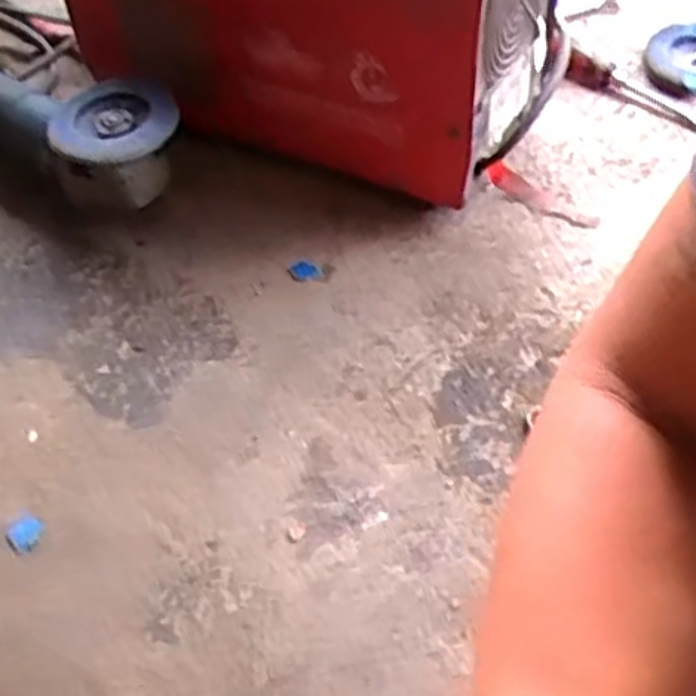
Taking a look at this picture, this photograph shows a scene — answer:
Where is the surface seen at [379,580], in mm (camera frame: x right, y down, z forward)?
(18, 137, 537)

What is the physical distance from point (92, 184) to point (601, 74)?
0.440 metres

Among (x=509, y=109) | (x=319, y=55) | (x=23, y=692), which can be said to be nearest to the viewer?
(x=23, y=692)

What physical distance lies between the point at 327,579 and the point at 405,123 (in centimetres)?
33.8

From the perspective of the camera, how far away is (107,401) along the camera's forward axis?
2.065 feet

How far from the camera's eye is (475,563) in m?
0.541

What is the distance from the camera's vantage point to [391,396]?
62.3cm

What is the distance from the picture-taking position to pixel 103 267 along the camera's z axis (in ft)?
2.344

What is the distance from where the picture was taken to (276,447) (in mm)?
600

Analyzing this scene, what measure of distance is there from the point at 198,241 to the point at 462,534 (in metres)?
0.318

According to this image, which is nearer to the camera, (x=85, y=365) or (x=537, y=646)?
(x=537, y=646)

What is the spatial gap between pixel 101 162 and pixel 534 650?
49.0 cm

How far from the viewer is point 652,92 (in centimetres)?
79.9

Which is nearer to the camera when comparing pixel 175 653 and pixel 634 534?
pixel 634 534

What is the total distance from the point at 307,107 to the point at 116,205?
0.164 meters

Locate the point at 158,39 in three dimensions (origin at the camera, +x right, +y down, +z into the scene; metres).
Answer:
(-0.174, -0.283, 0.844)

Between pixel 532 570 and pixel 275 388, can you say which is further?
pixel 275 388

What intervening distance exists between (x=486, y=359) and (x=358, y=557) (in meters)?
0.171

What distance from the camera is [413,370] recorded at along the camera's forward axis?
0.634 m

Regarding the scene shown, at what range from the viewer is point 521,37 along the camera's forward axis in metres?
0.667

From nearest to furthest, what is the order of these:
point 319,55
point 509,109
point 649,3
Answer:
point 319,55 < point 509,109 < point 649,3

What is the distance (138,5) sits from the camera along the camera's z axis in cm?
76.4

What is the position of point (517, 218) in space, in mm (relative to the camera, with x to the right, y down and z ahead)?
(130, -100, 722)
